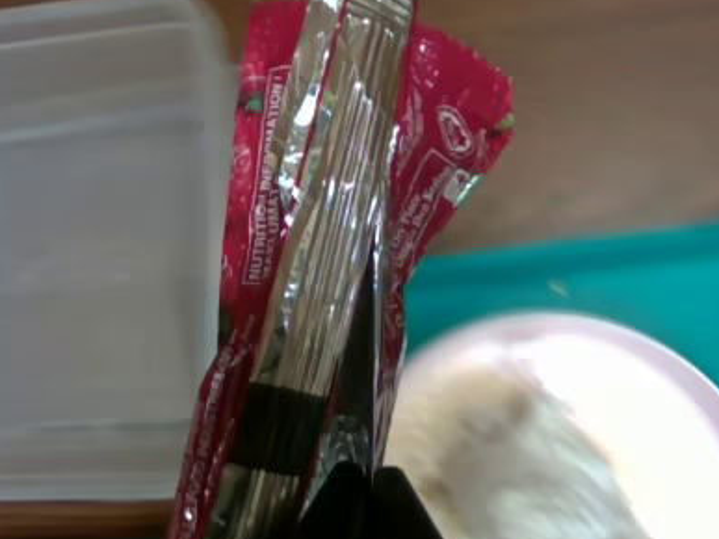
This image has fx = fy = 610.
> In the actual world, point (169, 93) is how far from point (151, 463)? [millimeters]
200 millimeters
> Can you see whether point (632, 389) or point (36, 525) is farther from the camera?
Point (36, 525)
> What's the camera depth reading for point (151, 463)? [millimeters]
316 millimeters
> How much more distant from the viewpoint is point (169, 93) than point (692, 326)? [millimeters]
65 millimeters
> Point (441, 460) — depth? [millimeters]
275 millimeters
